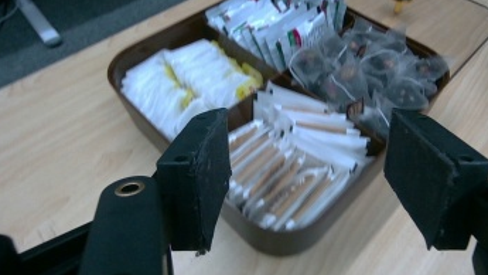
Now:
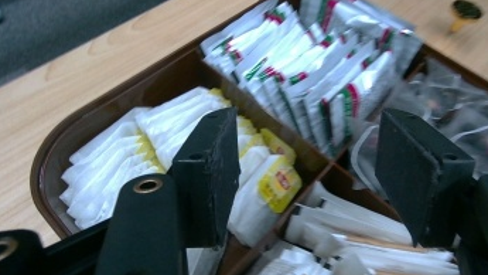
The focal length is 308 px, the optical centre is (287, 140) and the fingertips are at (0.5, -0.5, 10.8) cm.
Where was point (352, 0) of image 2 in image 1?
out of view
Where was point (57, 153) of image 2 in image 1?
[119, 69]
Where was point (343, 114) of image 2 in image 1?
[290, 47]
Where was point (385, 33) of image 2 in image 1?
[323, 2]
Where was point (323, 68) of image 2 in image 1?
[280, 22]
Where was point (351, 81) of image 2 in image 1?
[296, 28]
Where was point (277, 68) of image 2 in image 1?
[252, 24]
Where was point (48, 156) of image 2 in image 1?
[115, 71]
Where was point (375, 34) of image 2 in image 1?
[317, 3]
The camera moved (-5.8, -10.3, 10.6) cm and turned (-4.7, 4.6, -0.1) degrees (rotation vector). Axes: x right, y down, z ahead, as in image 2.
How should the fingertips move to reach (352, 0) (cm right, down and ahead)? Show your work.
Same point in image 1: out of view, so can't triangulate
Depth ≈ 23.7 cm
Right of the camera = (x − centre x) × depth ÷ focal length = (352 − 287) × 23.7 ÷ 308 = 5.0 cm
Down from the camera = (y − centre y) × depth ÷ focal length = (0 − 140) × 23.7 ÷ 308 = -10.8 cm
From the fingertips = (right, down, depth) − fingertips = (5.0, -10.8, 23.7) − (0.5, -0.5, 10.8) = (4.5, -10.3, 12.9) cm
Between the fingers? no
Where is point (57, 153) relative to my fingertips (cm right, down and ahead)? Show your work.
Same point in image 1: (119, 69)
Lens distortion: small
With the camera's turn undone = (119, 69) rotated by (4.7, -4.6, 0.1) degrees = (81, 37)
Parallax in y = 37 − 153 = -116 px
Pixels from centre = 37 − 140 = -103 px
Depth = (focal length × move down − pixels from centre × move ahead) ÷ parallax = (308 × (-10.3) − (-103) × 10.6) ÷ (-116) = (-3172.4 − (-1091.8)) ÷ (-116) = -2080.6 ÷ (-116) = 17.9 cm
Right of the camera = (x − centre x) × depth ÷ focal length = (57 − 287) × 17.9 ÷ 308 = -13.4 cm
Down from the camera = (y − centre y) × depth ÷ focal length = (153 − 140) × 17.9 ÷ 308 = 0.8 cm
From the fingertips = (right, down, depth) − fingertips = (-13.4, 0.8, 17.9) − (0.5, -0.5, 10.8) = (-13.9, 1.3, 7.1) cm
Between the fingers? no
